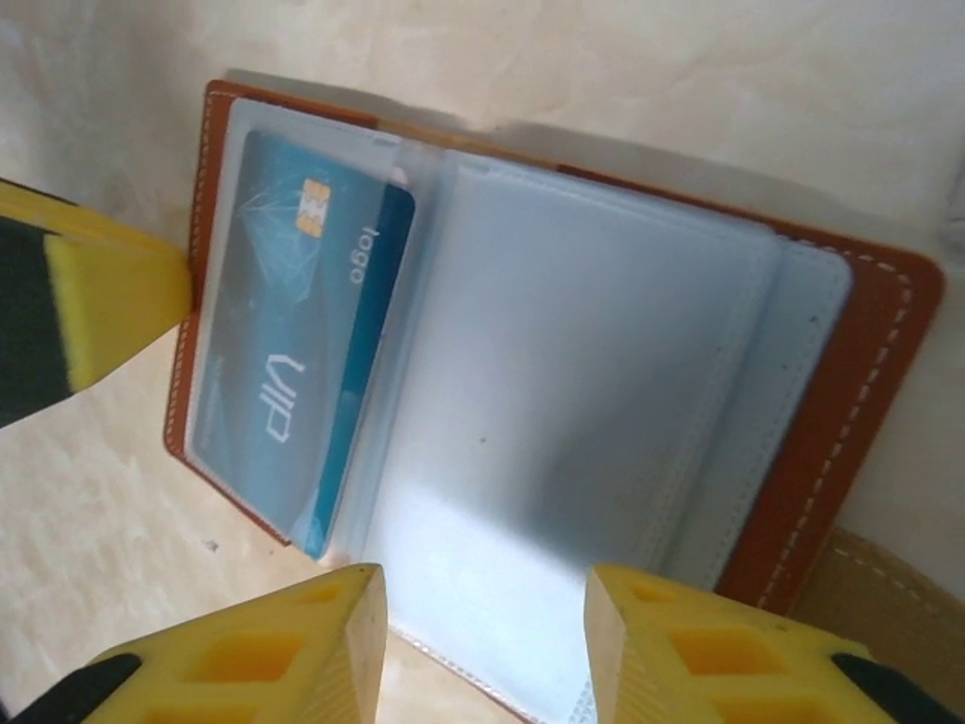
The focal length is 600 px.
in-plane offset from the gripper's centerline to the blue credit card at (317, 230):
Left 35 millimeters / up 44 millimeters.
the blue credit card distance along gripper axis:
56 millimeters.
